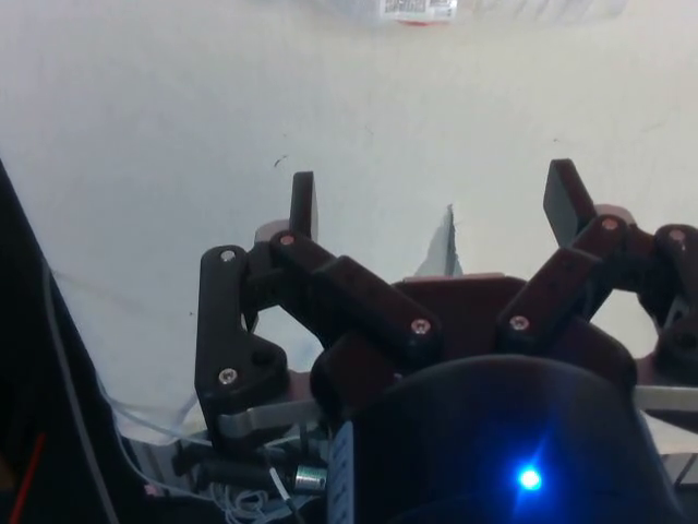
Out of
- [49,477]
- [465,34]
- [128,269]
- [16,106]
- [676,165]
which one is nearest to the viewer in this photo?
[465,34]

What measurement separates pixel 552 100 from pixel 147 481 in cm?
71.9

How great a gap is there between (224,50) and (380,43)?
11.3cm

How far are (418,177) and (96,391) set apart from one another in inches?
17.97

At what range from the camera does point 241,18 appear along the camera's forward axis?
1.537ft

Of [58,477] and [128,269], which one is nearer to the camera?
[128,269]

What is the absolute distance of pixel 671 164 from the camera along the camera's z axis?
56.1cm

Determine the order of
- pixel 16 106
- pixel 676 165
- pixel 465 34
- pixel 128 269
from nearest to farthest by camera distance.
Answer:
pixel 465 34 < pixel 16 106 < pixel 676 165 < pixel 128 269

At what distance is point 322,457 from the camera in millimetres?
843

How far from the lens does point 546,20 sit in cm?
47.4

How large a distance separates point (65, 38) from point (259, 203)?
0.193 m

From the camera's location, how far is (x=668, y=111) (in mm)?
527

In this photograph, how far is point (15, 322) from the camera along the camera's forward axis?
3.692ft

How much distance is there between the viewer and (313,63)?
49.3 centimetres

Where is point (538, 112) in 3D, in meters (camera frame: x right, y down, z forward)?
(0.147, -0.127, 0.526)

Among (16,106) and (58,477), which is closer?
(16,106)

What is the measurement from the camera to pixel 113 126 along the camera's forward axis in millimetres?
526

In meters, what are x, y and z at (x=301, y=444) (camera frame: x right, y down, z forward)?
(-0.061, 0.211, 0.819)

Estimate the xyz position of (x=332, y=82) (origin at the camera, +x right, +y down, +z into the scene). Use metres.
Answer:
(-0.014, -0.145, 0.504)

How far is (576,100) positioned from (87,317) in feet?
1.648

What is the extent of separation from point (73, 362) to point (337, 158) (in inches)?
14.13

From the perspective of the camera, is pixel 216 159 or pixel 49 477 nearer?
pixel 216 159

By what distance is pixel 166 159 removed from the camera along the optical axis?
1.801ft
